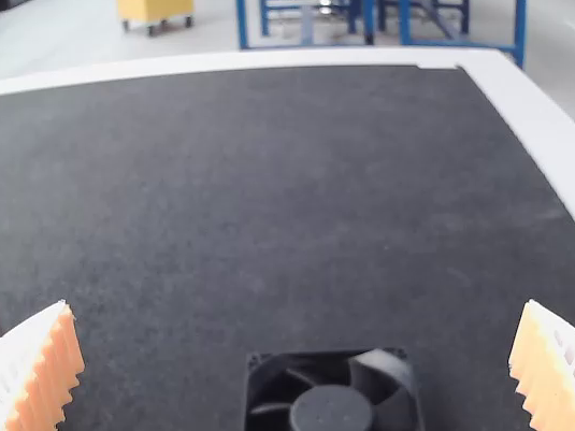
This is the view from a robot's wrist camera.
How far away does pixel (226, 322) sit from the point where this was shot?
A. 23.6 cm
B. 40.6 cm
B
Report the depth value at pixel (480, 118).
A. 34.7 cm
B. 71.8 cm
B
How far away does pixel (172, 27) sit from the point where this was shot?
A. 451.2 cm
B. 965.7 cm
A
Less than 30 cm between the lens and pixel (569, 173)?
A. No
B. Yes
A
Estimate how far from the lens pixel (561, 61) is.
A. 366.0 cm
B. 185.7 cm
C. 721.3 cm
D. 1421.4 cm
A
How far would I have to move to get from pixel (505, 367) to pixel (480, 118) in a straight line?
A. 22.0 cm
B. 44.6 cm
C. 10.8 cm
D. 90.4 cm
B
